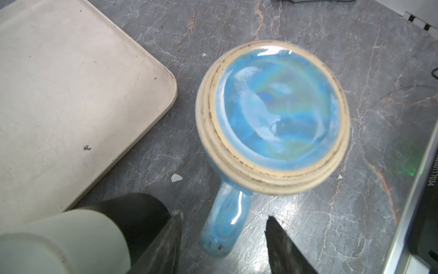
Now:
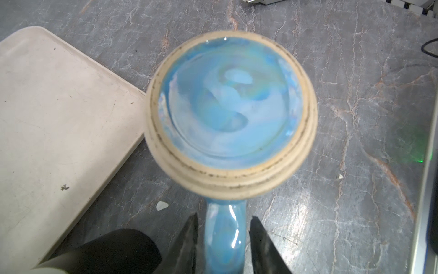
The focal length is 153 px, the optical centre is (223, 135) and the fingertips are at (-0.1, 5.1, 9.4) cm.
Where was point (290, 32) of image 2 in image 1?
[313, 35]
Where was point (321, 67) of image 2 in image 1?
[338, 73]
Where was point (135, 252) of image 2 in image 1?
[150, 215]
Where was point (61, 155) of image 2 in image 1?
[84, 118]
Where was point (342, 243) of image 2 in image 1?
[333, 233]
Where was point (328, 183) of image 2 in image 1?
[328, 181]
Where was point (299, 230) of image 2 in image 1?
[296, 217]
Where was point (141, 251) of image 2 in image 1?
[157, 214]
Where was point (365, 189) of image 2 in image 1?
[359, 191]
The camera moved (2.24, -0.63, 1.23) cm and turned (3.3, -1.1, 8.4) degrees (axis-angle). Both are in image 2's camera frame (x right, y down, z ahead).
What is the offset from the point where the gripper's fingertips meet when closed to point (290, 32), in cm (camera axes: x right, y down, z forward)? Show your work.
Match in image 1: (313, 35)
Lens distortion: small
With the camera's turn undone = (313, 35) rotated by (-3.3, 1.1, -8.4) degrees = (299, 34)
Parallax in x = 299 − 290 = 9 px, too small to triangulate
Depth by eye ≈ 23.5 cm
Right of the camera ≈ 10.2 cm
Down from the camera ≈ -14.7 cm
From the fingertips = (right, down, depth) − fingertips = (10.2, -14.7, 23.5) − (-0.1, 5.1, 9.4) = (10.3, -19.8, 14.1) cm
Is that point where the fingertips would close? no
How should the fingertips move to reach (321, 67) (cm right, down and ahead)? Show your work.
Match in image 1: (338, 73)
Lens distortion: small
With the camera's turn undone = (338, 73) rotated by (-3.3, 1.1, -8.4) degrees = (330, 66)
Parallax in x = 330 − 321 = 9 px, too small to triangulate
Depth by eye ≈ 21.3 cm
Right of the camera ≈ 13.5 cm
Down from the camera ≈ -8.9 cm
From the fingertips = (right, down, depth) − fingertips = (13.5, -8.9, 21.3) − (-0.1, 5.1, 9.4) = (13.6, -14.0, 11.9) cm
Is that point where the fingertips would close? no
